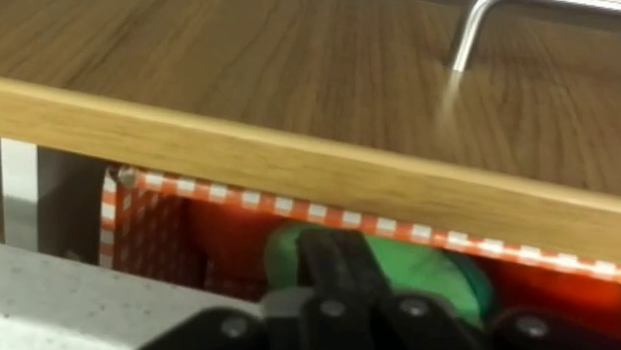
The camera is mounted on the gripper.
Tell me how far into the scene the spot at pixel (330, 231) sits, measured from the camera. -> ~0.167 m
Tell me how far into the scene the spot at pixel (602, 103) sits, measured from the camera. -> ~0.240 m
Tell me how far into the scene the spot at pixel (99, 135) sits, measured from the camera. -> ~0.182 m
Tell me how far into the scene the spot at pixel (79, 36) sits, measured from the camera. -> ~0.212 m
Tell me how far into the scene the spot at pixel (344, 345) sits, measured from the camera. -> ~0.117 m
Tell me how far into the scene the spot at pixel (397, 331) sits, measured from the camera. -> ~0.124 m
